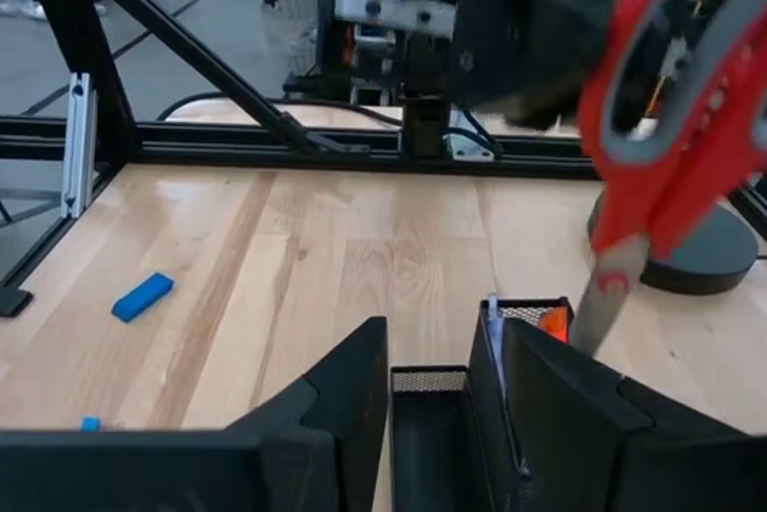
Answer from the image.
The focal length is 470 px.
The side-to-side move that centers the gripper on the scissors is 70 mm right.
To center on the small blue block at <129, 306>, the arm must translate left.
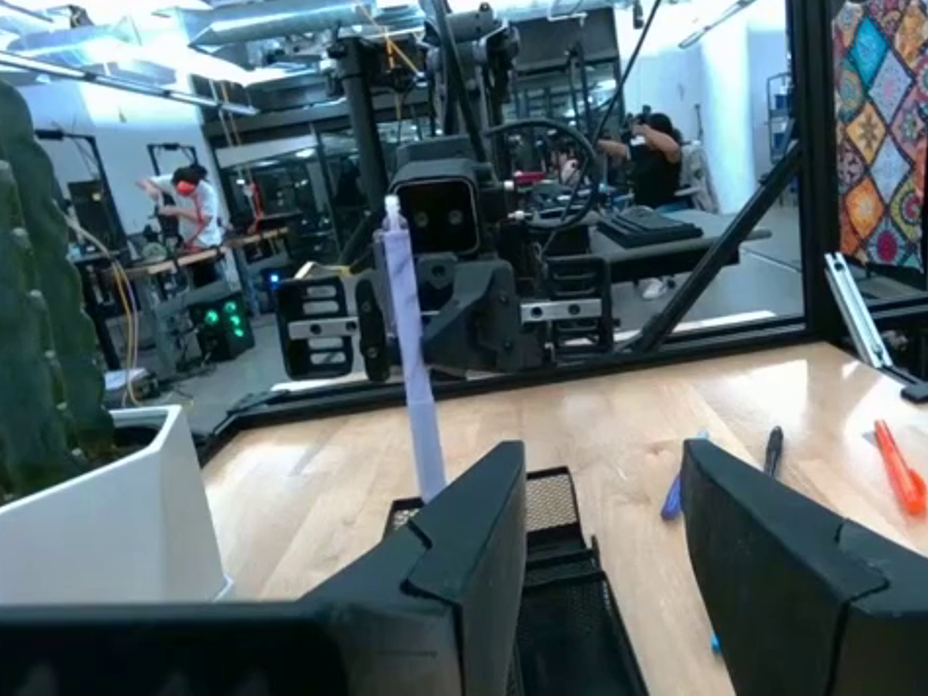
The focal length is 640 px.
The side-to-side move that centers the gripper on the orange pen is 242 mm right.
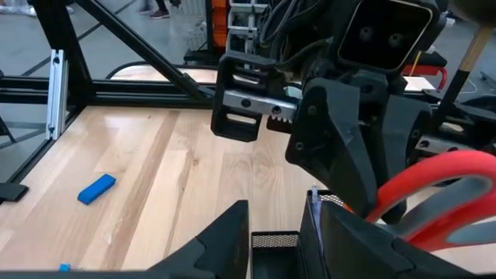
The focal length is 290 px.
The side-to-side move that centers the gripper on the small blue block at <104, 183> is 217 mm left.
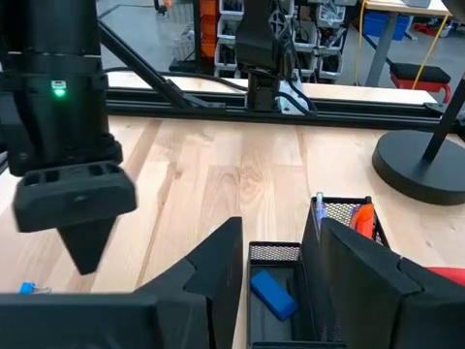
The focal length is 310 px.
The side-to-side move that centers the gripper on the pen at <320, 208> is 49 mm right.
